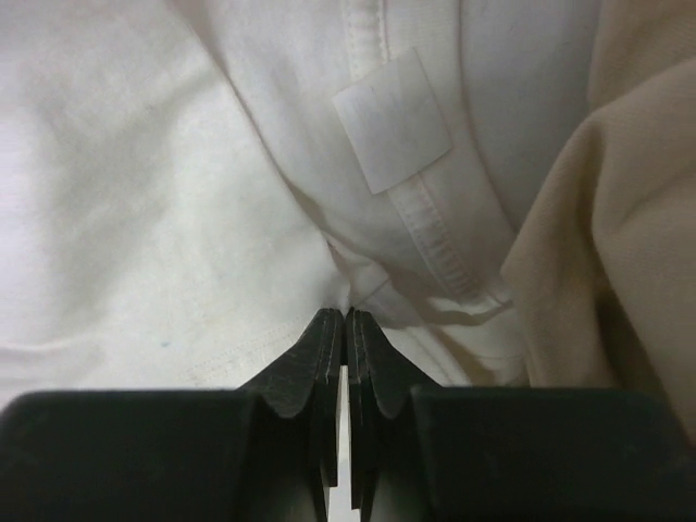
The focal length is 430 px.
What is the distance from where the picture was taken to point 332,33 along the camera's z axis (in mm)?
111

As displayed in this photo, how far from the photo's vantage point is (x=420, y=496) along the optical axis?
1.37 inches

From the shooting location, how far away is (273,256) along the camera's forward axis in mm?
145

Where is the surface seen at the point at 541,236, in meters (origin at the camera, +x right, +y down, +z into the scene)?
(0.044, -0.005, 0.096)

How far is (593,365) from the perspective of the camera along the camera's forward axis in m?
0.11

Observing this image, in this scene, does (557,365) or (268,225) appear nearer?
(557,365)

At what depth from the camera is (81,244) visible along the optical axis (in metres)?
0.13

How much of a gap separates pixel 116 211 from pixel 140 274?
24 millimetres

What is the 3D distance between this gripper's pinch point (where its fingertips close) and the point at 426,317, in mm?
35

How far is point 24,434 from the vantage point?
0.03 metres

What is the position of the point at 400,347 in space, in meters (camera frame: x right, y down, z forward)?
(0.021, 0.033, 0.162)

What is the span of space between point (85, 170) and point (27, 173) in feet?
0.05

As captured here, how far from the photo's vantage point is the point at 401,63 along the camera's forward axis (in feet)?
0.38

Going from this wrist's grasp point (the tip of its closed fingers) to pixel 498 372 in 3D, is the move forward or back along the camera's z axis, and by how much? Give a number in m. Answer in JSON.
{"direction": "forward", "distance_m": 0.023}

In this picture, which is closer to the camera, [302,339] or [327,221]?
[302,339]

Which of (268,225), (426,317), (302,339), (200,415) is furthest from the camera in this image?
(426,317)

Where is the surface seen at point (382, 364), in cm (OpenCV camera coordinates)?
(0.8, 2.2, 9.0)

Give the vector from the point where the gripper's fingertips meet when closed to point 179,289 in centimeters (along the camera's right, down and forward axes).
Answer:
(-5.5, -0.8, 0.0)

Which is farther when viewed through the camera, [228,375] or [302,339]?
[228,375]

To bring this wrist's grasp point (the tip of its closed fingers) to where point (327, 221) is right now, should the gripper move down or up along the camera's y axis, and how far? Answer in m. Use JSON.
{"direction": "up", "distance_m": 0.031}

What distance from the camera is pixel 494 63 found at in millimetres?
116

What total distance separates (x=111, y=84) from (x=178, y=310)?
0.08 metres

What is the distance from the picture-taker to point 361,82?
0.12 meters

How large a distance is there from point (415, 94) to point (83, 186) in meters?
0.10

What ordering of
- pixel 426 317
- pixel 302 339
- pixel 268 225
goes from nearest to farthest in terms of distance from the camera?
pixel 302 339
pixel 268 225
pixel 426 317

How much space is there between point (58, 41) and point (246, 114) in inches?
1.88

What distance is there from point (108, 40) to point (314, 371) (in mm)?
97
